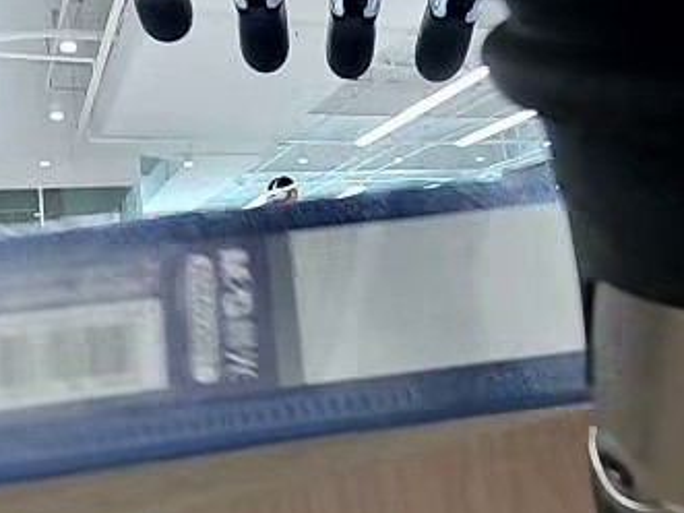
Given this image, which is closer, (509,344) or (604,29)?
(604,29)

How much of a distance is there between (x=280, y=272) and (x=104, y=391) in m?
0.029

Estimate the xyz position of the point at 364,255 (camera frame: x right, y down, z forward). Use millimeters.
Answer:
(3, 0, 96)

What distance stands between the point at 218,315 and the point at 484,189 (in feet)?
0.148

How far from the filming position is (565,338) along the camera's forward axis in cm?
9.7

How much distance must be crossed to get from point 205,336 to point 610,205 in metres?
0.056

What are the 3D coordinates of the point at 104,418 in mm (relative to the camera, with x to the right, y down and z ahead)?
(-32, 22, 87)

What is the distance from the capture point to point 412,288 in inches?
3.79

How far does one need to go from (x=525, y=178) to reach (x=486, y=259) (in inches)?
0.58

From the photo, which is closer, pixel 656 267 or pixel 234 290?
pixel 656 267

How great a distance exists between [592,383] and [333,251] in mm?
39

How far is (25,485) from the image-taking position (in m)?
0.087

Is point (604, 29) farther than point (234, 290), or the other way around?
point (234, 290)

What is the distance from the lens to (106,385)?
8.8cm

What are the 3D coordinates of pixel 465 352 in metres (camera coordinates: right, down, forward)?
(0.018, 0.014, 0.095)

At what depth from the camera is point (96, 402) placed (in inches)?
3.44

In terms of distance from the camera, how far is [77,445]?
0.086 metres

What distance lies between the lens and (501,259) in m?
0.098

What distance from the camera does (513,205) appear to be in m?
0.100

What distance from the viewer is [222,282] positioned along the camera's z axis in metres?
0.092
